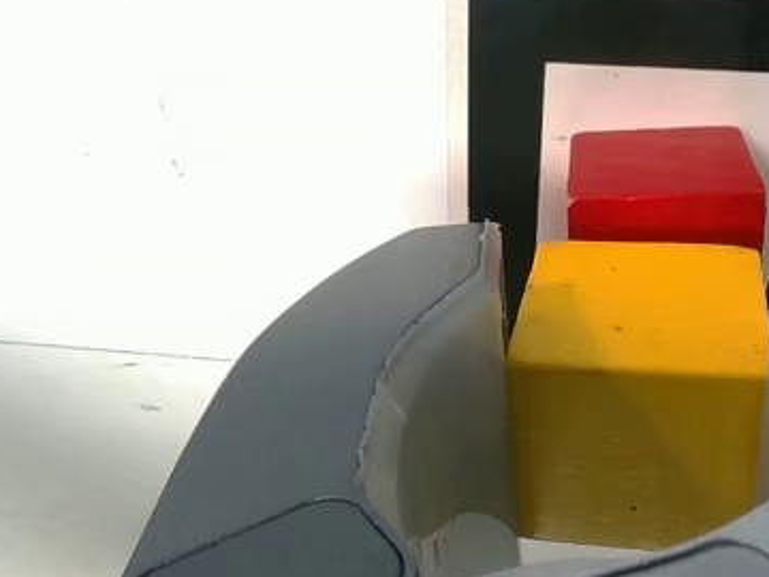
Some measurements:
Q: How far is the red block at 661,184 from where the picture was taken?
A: Somewhere near 17.1 centimetres.
